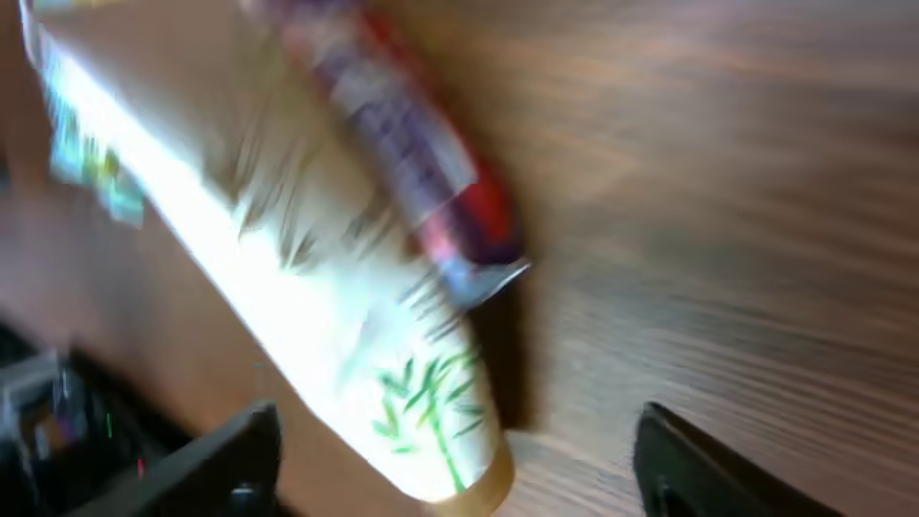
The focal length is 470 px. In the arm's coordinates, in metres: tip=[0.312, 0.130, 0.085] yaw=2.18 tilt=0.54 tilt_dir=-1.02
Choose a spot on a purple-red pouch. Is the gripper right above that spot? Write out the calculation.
Purple-red pouch: pixel (409, 137)
Where the gripper would land: (590, 264)
Offset right in the image ~ -0.047 m
Offset up in the image ~ 0.048 m
Image right, in the arm's axes = (cos(yaw), sin(yaw)) = (cos(2.18), sin(2.18)) = (-0.572, 0.820)
Image up, in the arm's axes = (-sin(yaw), cos(yaw)) = (-0.820, -0.572)
Move = offset right * image right + offset up * image up = -0.047 * (-0.572, 0.820) + 0.048 * (-0.820, -0.572) = (-0.012, -0.066) m
Goal = tip + move = (0.312, 0.130) + (-0.012, -0.066) = (0.300, 0.064) m
Length of the move = sqrt((-0.012)**2 + (-0.066)**2) = 0.067 m
Lined up (within 0.02 m)? 0.067 >= 0.02, so no
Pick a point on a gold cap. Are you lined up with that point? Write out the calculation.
Gold cap: pixel (478, 490)
Where the gripper would land: (590, 264)
Offset right in the image ~ -0.021 m
Offset up in the image ~ -0.084 m
Image right, in the arm's axes = (cos(yaw), sin(yaw)) = (cos(2.18), sin(2.18)) = (-0.572, 0.820)
Image up, in the arm's axes = (-sin(yaw), cos(yaw)) = (-0.820, -0.572)
Move = offset right * image right + offset up * image up = -0.021 * (-0.572, 0.820) + (-0.084) * (-0.820, -0.572) = (0.081, 0.031) m
Goal = tip + move = (0.312, 0.130) + (0.081, 0.031) = (0.393, 0.161) m
Length of the move = sqrt(0.081**2 + 0.031**2) = 0.087 m
Lined up (within 0.02 m)? 0.087 >= 0.02, so no
